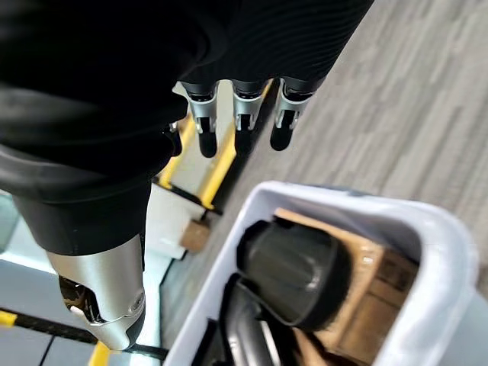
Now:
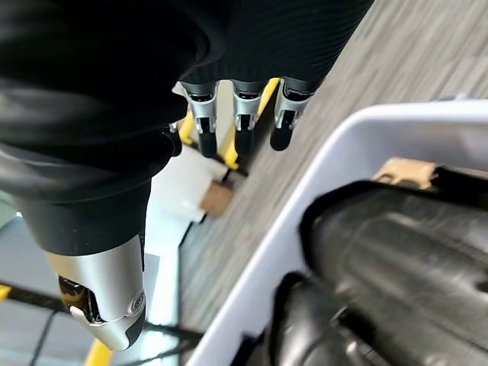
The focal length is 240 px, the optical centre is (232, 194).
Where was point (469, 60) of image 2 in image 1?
[360, 132]
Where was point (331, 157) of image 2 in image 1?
[251, 207]
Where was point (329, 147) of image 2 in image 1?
[249, 202]
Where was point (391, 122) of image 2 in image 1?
[276, 189]
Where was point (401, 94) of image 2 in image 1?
[323, 153]
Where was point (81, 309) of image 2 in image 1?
on the gripper
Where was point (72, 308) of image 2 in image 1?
on the gripper
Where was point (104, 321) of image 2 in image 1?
on the gripper
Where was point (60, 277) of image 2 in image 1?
on the gripper
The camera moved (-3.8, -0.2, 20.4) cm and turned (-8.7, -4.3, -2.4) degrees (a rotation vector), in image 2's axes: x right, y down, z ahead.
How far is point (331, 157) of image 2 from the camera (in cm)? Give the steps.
Match in image 1: (251, 207)
Lens distortion: small
Without the rotation = (251, 207) rotated by (8.7, 4.3, 2.4) degrees = (270, 172)
Shift in x = 270 - 331 = -61 px
Pixels from centre = 270 - 232 = 38 px
Depth = (focal length * move right - pixels from centre * move ahead) / shift = (240 * (-3.8) - 38 * 20.4) / (-61) = (-912 - 775.2) / (-61) = -1687.2 / (-61) = 27.7 cm
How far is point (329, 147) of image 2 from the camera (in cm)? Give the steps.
Match in image 1: (249, 202)
Lens distortion: small
Without the rotation = (249, 202) rotated by (8.7, 4.3, 2.4) degrees = (268, 166)
Shift in x = 268 - 329 = -61 px
Pixels from centre = 268 - 232 = 36 px
Depth = (focal length * move right - pixels from centre * move ahead) / shift = (240 * (-3.8) - 36 * 20.4) / (-61) = (-912 - 734.4) / (-61) = -1646.4 / (-61) = 27.0 cm
